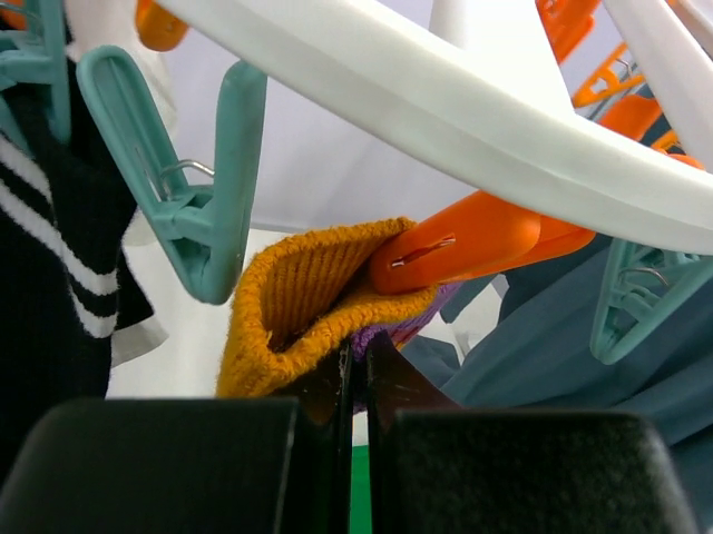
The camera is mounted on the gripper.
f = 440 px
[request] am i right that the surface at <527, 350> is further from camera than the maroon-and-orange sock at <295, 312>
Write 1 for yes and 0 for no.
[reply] 1
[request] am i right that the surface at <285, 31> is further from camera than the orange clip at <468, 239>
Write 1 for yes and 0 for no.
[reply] 0
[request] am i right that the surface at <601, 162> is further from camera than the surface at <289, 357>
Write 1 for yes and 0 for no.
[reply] 0
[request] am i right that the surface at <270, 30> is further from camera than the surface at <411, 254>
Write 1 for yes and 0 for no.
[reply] 0
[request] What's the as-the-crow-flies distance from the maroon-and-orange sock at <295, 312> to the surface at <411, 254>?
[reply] 0.031 m.
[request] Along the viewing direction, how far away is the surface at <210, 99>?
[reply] 0.584 m.
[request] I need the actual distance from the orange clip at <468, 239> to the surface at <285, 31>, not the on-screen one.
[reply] 0.053 m.
